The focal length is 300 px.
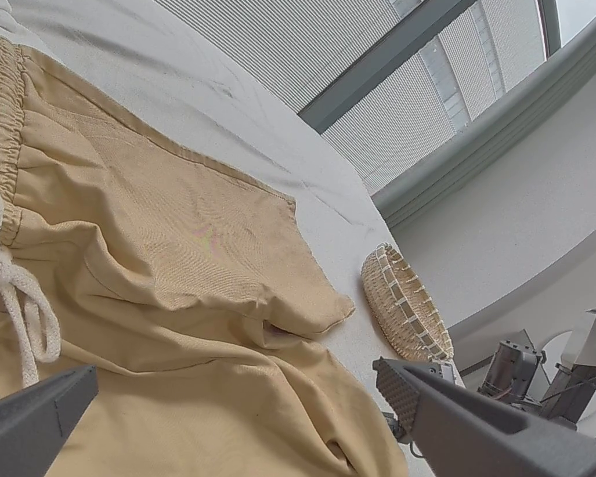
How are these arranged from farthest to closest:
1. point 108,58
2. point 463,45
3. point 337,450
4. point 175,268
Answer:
point 463,45
point 108,58
point 337,450
point 175,268

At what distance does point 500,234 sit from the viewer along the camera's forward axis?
1.782 meters

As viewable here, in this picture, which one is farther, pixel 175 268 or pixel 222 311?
pixel 222 311

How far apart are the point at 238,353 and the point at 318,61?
1.411 metres

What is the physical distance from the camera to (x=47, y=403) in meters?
0.053

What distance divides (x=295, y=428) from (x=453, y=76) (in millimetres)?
1808

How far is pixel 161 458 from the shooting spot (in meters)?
0.151

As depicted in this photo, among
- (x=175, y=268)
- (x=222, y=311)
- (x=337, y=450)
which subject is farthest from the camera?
(x=337, y=450)

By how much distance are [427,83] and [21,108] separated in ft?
5.682

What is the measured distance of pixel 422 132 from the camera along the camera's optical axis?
1700 mm

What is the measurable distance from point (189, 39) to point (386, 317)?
84.8cm

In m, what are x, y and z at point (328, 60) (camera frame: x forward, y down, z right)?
(1.295, -0.833, 0.175)

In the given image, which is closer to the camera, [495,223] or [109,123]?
[109,123]

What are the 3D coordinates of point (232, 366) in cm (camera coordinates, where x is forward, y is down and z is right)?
(21.2, 9.6, -4.6)

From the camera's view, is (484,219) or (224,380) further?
(484,219)

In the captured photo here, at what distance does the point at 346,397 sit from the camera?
315 millimetres

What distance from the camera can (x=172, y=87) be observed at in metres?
0.425

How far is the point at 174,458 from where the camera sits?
158mm

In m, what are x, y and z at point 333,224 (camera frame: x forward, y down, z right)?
(0.698, -0.032, 0.083)

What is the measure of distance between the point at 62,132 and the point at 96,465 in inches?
7.92

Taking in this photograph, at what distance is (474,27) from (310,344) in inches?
69.12

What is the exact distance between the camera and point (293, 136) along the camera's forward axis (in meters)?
0.923

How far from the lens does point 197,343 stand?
0.586 feet
